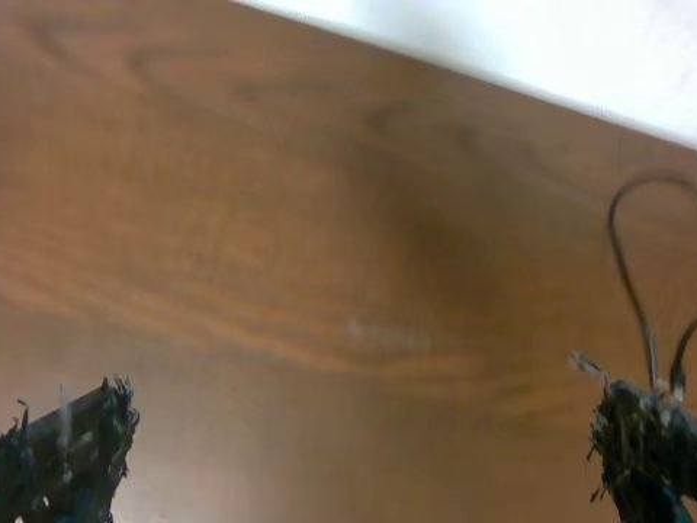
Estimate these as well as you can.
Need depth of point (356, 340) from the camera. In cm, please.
42.4 centimeters
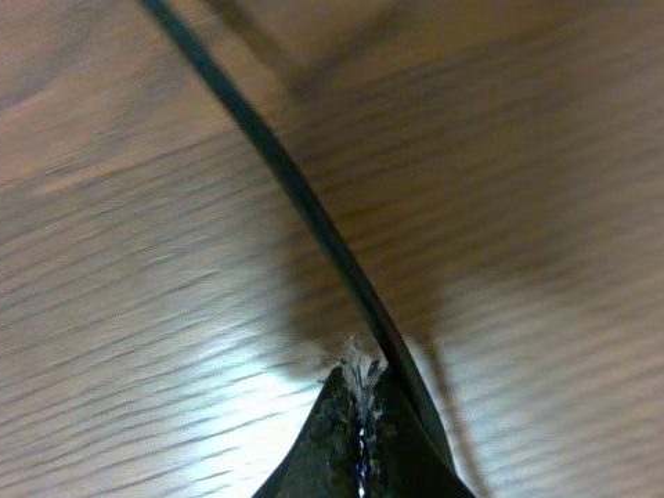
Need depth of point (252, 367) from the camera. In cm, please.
11.5 centimeters
